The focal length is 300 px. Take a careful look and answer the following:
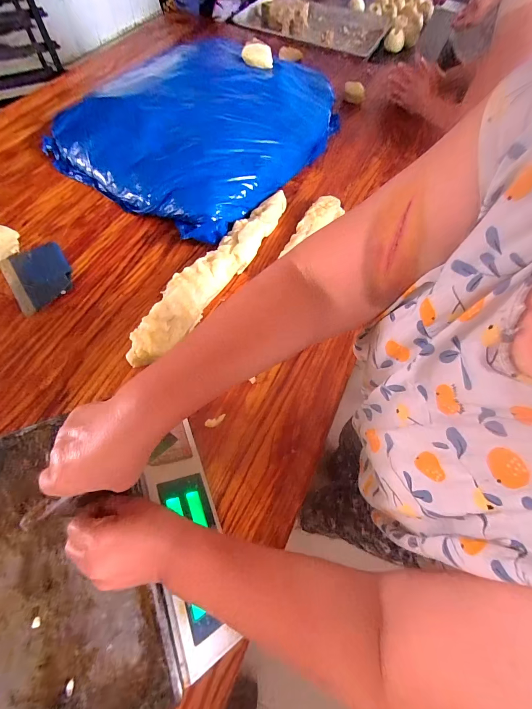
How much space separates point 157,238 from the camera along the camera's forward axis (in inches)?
28.06

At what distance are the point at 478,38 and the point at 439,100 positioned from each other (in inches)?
6.22

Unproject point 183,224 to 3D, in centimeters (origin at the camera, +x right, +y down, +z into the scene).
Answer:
(-19.0, -30.0, 69.4)

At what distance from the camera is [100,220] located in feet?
2.383

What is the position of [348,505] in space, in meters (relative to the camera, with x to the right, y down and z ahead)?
(0.165, 0.303, 0.602)

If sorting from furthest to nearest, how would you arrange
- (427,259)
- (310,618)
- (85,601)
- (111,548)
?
(85,601) > (111,548) > (310,618) > (427,259)

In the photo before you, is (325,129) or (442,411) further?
(325,129)

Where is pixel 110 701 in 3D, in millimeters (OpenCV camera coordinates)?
(-149, 333, 287)

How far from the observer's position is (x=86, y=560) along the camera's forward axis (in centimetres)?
27.7

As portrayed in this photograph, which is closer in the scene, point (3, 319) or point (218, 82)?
point (3, 319)

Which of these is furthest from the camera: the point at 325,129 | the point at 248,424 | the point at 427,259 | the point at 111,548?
the point at 325,129

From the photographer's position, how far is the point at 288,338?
0.907 ft

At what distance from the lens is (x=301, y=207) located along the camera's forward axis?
78.1cm

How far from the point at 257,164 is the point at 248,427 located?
2.059 ft

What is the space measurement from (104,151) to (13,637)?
899 millimetres

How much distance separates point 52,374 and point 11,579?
0.326 m

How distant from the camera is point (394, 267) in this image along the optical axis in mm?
238

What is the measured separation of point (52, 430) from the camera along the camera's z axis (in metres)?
0.401

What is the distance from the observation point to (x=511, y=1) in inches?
23.33

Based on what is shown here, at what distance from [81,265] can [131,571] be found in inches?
24.39

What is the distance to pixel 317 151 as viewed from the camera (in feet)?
2.951

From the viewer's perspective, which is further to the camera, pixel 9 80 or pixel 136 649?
pixel 9 80

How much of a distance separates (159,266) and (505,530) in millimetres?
696
